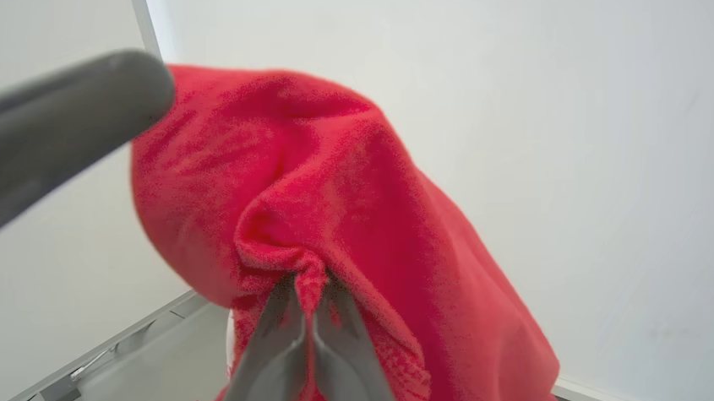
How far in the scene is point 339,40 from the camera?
2.144ft

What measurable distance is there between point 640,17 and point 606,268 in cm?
27.5

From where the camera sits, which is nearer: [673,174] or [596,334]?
[673,174]

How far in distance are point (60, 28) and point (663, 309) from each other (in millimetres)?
1006

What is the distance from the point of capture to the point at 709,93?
0.415 m

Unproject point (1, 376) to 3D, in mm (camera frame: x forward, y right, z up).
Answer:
(649, -649, -316)

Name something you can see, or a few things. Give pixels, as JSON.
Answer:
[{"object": "clothing", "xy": [374, 205]}]

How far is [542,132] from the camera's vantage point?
1.703 ft

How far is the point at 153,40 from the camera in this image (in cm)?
82.3

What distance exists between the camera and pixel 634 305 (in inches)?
20.09

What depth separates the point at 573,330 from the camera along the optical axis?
57.0cm

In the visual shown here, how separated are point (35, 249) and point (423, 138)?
0.693m

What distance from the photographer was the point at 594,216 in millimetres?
510

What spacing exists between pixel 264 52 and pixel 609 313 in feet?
2.216

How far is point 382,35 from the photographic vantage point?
608 mm

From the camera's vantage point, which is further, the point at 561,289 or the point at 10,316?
the point at 10,316

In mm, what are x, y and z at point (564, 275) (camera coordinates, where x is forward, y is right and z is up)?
(553, 276, -99)

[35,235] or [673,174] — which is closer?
[673,174]
